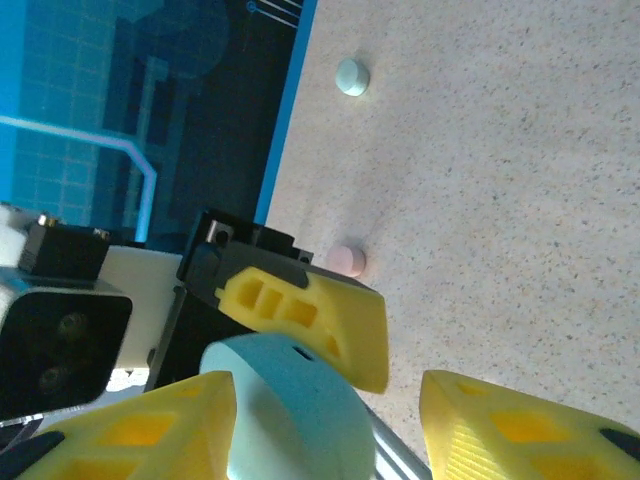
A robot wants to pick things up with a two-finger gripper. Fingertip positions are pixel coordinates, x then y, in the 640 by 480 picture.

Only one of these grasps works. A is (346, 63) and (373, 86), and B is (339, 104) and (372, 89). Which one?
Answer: A

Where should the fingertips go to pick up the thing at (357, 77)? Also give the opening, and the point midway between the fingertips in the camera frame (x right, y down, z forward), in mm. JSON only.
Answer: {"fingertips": [[347, 102], [366, 56]], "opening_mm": 65, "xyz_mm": [50, -234, 555]}

